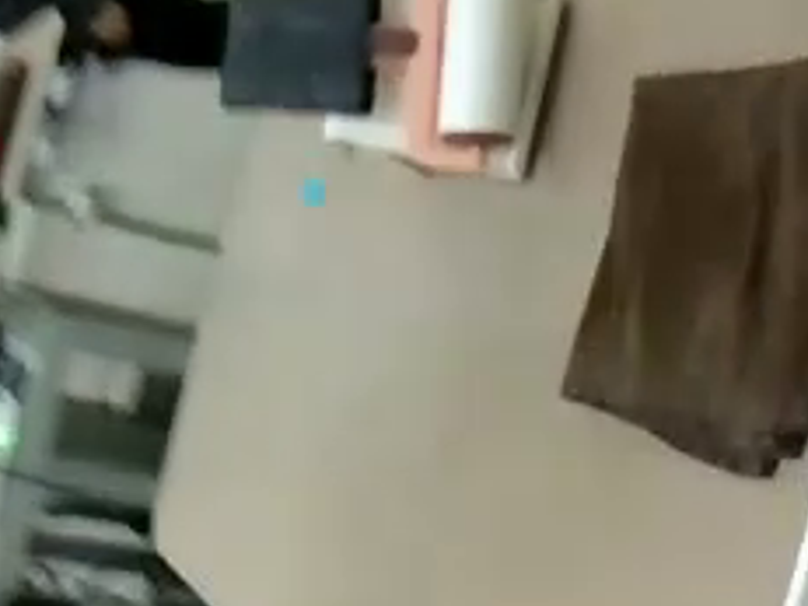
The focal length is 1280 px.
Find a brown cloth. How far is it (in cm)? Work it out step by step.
Pixel: (711, 334)
Edge pixels: (683, 451), (774, 69)
Apparent size = √((774 - 683)² + (451 - 69)²) = 393 px
True size ≈ 16.7 cm
Depth = focal length × true size / apparent size = 1280 × 16.7 / 393 = 54.4 cm
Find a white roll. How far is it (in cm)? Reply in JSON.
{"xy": [487, 1], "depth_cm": 65.5}
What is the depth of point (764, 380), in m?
0.483
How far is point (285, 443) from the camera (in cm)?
89.3
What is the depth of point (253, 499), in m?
0.922
